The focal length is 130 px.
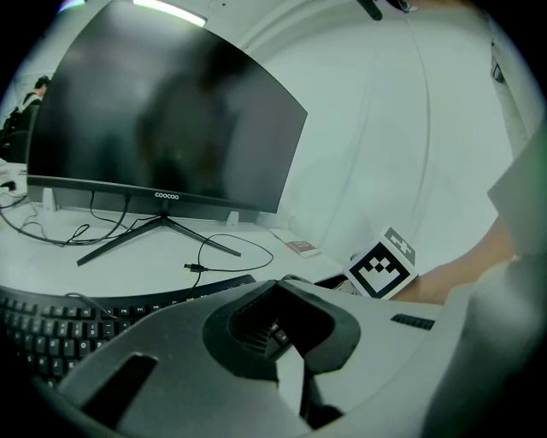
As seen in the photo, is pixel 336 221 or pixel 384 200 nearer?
pixel 384 200

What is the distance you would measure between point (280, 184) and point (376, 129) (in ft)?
1.685

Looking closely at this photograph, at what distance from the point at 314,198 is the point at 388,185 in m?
0.324

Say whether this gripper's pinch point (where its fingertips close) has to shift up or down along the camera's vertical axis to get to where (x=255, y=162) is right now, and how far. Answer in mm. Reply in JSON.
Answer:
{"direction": "up", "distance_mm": 194}

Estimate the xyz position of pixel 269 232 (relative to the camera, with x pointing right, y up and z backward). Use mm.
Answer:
(-20, -55, -535)

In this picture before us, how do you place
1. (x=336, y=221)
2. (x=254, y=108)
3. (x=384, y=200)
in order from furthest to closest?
(x=336, y=221) > (x=384, y=200) > (x=254, y=108)

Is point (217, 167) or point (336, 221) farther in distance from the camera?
point (336, 221)

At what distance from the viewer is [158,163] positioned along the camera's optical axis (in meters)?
0.164

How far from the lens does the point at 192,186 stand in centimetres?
22.3

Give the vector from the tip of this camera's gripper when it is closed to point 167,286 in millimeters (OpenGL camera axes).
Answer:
(-168, -47, -38)

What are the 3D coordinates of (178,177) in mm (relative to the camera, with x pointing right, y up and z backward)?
(-175, 76, -197)

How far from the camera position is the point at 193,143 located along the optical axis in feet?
0.629

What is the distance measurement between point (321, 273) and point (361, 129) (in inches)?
25.12

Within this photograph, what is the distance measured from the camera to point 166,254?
0.657 feet

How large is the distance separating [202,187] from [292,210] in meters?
0.507

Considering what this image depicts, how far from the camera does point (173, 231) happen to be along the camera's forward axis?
27.1 centimetres

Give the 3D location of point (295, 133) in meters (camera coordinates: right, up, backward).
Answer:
(0.064, 0.263, -0.349)

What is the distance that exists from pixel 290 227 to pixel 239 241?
1.185ft

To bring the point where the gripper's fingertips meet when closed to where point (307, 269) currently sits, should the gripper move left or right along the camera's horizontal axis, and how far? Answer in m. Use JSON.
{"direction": "right", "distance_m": 0.090}

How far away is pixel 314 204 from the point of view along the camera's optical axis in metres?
0.595

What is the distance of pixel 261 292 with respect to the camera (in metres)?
0.086

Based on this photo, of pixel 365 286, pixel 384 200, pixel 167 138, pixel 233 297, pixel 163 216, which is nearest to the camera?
pixel 233 297

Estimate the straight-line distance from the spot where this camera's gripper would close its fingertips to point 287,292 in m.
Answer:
0.023

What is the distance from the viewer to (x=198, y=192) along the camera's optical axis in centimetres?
23.5

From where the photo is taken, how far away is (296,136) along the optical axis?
0.358 metres

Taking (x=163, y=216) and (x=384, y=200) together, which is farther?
(x=384, y=200)

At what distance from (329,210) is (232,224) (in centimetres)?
41.0
